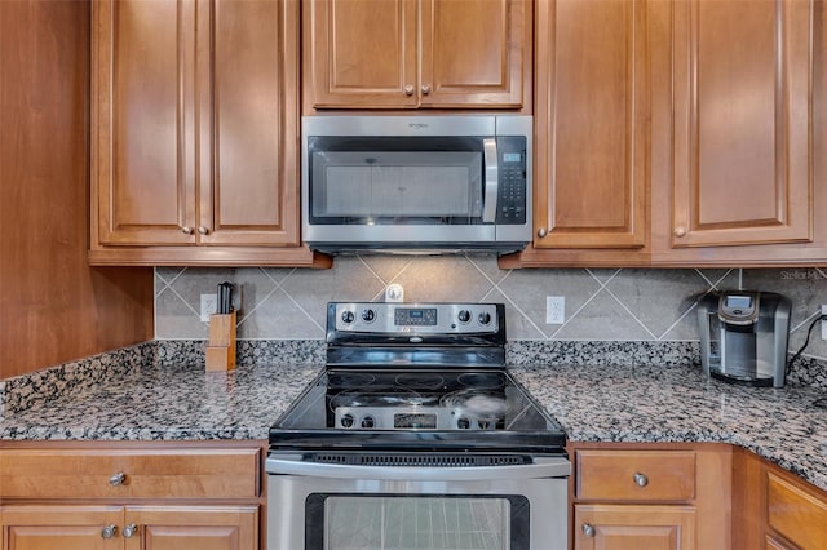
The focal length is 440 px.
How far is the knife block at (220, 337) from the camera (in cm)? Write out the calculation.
Endpoints: (221, 313), (220, 372)
Physical span: about 22.2 cm
Span in the image = sqrt((221 - 220)^2 + (372 - 313)^2) = 59 px
Depth = focal length * physical span / span in the image = 440 * 22.2 / 59 = 165.6 cm
